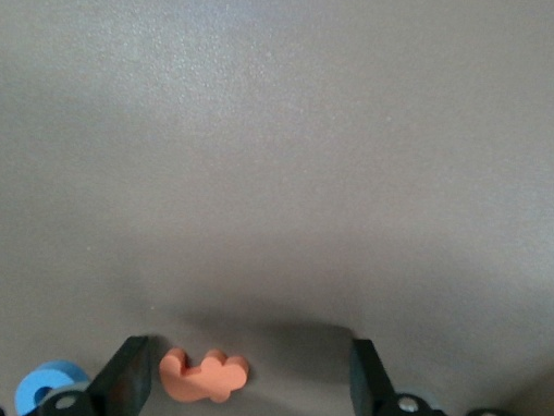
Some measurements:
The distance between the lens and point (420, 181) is 15.2 cm.
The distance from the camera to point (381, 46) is 14.9 cm.
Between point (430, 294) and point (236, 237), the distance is 7.4 cm.
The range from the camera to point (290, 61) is 15.1 cm.
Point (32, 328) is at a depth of 16.0 cm.
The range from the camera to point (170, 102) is 15.3 cm.
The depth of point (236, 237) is 15.5 cm.
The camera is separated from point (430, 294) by 15.4 cm.
